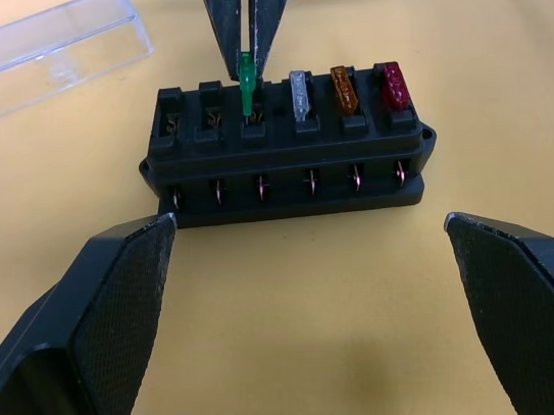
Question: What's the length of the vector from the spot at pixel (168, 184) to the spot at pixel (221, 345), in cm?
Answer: About 5.6 cm.

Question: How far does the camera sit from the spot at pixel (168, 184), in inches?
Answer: About 5.4 in.

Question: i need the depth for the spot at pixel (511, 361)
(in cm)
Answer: About 7.7 cm.

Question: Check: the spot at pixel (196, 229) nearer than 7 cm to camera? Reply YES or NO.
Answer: NO.

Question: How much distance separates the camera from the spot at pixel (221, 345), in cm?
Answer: About 11.8 cm.

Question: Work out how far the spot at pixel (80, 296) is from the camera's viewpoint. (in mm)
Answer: About 61 mm.

